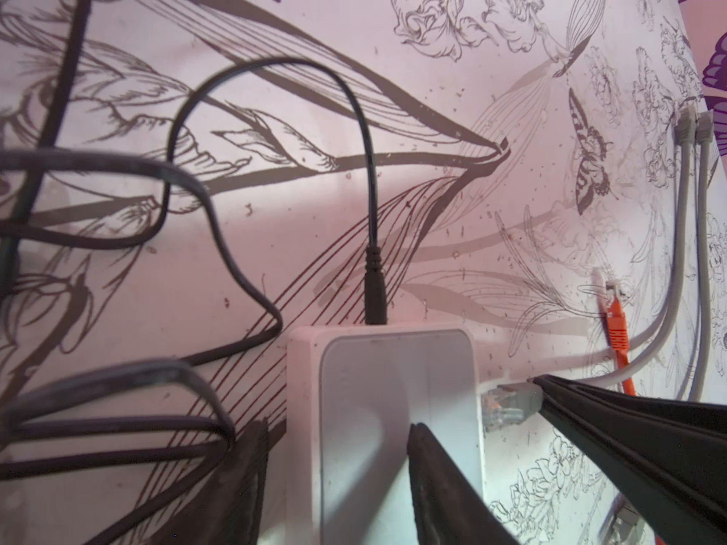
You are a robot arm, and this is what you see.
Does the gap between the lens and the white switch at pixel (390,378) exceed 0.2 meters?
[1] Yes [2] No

[2]

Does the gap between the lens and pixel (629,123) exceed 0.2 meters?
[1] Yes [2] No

[1]

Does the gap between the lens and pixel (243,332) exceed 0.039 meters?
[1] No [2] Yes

[2]

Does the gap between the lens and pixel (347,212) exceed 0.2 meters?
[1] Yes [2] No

[2]

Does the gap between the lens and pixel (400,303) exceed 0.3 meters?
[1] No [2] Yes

[1]

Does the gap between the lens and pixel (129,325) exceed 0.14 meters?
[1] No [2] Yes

[1]

